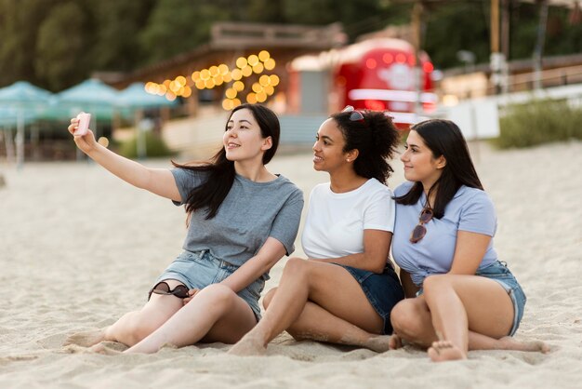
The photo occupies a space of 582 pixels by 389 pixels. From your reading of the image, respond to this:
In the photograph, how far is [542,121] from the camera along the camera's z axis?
1284 centimetres

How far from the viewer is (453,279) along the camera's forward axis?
330 cm

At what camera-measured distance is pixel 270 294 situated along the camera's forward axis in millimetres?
3750

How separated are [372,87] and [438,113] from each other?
5.36 metres

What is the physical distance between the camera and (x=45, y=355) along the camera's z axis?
11.3ft

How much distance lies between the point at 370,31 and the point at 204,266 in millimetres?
33880

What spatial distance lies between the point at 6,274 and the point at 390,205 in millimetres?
4177

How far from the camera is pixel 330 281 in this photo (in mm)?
3588

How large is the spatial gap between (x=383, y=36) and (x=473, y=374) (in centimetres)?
2191

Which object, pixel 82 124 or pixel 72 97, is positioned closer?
pixel 82 124

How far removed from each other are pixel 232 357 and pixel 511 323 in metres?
1.26

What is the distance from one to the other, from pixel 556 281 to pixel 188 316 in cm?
325

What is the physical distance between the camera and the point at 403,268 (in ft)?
12.2

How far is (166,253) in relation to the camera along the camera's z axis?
798cm

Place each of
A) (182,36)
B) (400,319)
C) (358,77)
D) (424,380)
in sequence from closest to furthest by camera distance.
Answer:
(424,380), (400,319), (358,77), (182,36)

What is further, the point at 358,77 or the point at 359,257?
the point at 358,77

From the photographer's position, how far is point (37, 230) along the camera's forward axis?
32.0ft

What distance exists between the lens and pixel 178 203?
396cm

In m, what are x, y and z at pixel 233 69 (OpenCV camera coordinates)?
(-1.55, -3.38, 21.61)

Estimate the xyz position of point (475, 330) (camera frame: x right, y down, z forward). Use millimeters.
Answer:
(801, 591, 3465)

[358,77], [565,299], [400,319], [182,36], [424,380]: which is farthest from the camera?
[182,36]

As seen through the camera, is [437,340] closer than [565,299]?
Yes

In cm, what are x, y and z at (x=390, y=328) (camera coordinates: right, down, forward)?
(48, 64, 383)
